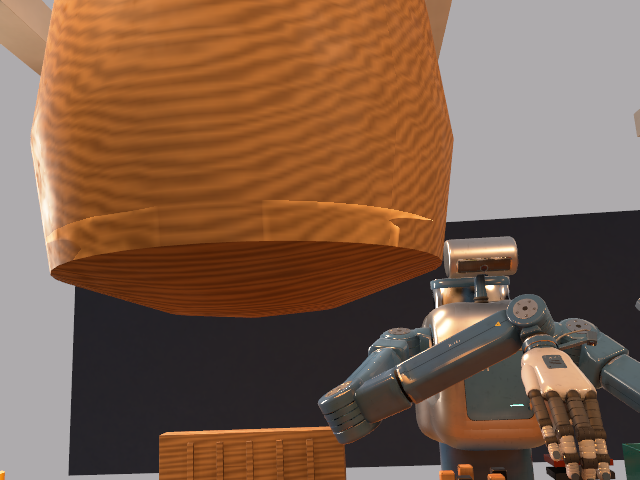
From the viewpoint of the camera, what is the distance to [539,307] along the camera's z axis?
3.624ft

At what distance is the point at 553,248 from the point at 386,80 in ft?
21.853

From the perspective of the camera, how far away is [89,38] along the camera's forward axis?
61.9cm

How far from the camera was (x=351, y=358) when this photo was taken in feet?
21.945

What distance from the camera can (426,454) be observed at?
6.418 meters

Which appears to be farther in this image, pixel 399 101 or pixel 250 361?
pixel 250 361

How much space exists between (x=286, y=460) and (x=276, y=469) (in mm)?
48

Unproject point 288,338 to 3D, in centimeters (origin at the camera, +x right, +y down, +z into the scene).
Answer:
(-38.0, 118.8, 680.0)

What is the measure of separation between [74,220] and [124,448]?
22.748 ft

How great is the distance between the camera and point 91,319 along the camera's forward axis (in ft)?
23.186

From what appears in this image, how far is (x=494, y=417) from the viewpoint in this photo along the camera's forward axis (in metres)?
1.532

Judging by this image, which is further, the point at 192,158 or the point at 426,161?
the point at 426,161

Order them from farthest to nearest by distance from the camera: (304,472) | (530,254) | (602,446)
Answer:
(530,254)
(304,472)
(602,446)

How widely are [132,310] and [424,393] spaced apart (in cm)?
643.5

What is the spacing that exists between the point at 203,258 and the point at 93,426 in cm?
712.0

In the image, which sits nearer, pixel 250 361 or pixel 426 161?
pixel 426 161

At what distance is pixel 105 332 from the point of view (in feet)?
23.033

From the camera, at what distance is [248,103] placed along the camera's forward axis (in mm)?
564

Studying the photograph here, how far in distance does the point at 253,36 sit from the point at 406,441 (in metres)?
6.490

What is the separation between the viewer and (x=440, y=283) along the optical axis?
1.854 metres

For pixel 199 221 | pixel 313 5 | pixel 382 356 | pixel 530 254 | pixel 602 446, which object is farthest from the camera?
pixel 530 254

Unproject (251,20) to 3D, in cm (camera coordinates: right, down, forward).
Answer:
(-7.1, -22.6, 58.2)

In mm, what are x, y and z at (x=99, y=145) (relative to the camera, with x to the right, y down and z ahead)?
(-231, -99, 592)
